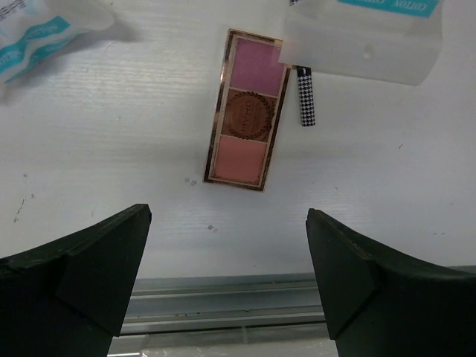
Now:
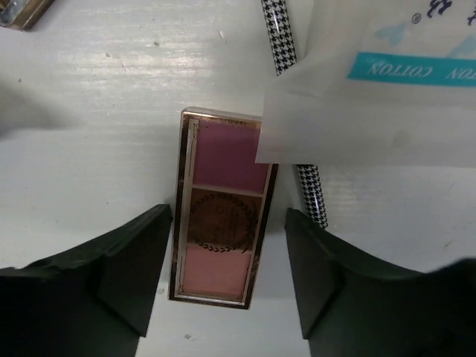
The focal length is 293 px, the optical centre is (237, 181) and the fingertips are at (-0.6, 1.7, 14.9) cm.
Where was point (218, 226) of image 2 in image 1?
[246, 117]
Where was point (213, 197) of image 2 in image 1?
[244, 94]
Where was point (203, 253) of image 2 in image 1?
[233, 140]
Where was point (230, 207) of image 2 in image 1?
[255, 102]
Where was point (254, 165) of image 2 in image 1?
[273, 72]
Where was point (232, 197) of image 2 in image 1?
[257, 95]
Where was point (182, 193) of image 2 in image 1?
[223, 90]
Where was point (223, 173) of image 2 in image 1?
[252, 77]
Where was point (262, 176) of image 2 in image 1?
[278, 81]
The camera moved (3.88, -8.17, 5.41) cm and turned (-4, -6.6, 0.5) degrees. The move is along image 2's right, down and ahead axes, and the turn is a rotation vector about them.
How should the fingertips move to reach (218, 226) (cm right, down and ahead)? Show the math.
Same point in image 1: (246, 117)
Lens distortion: small
Corrected for the turn = (246, 117) rotated by (4, 6.6, -0.5) degrees = (280, 94)
Parallax in y = 94 - 226 = -132 px
Pixels from centre = 94 - 181 = -87 px
Depth = (focal length × move down - pixels from centre × move ahead) / parallax = (293 × (-8.17) - (-87) × 5.41) / (-132) = (-2393.81 - (-470.67)) / (-132) = -1923.14 / (-132) = 14.6 cm
Right of the camera = (x - centre x) × depth / focal length = (218 - 237) × 14.6 / 293 = -0.9 cm
Down from the camera = (y - centre y) × depth / focal length = (226 - 181) × 14.6 / 293 = 2.2 cm
Offset = (right, down, depth) - fingertips = (-0.9, 2.2, 14.6) - (-0.6, 1.7, 14.9) = (-0.3, 0.5, -0.3) cm
Between the fingers? yes
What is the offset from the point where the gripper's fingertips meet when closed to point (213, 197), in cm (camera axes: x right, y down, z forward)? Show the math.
Same point in image 1: (244, 94)
Lens distortion: small
Corrected for the turn = (244, 94) rotated by (4, 6.6, -0.5) degrees = (278, 70)
Parallax in y = 70 - 197 = -127 px
Pixels from centre = 70 - 181 = -111 px
Depth = (focal length × move down - pixels from centre × move ahead) / parallax = (293 × (-8.17) - (-111) × 5.41) / (-127) = (-2393.81 - (-600.51)) / (-127) = -1793.3 / (-127) = 14.1 cm
Right of the camera = (x - centre x) × depth / focal length = (213 - 237) × 14.1 / 293 = -1.2 cm
Down from the camera = (y - centre y) × depth / focal length = (197 - 181) × 14.1 / 293 = 0.8 cm
Offset = (right, down, depth) - fingertips = (-1.2, 0.8, 14.1) - (-0.6, 1.7, 14.9) = (-0.6, -0.9, -0.8) cm
Between the fingers? maybe
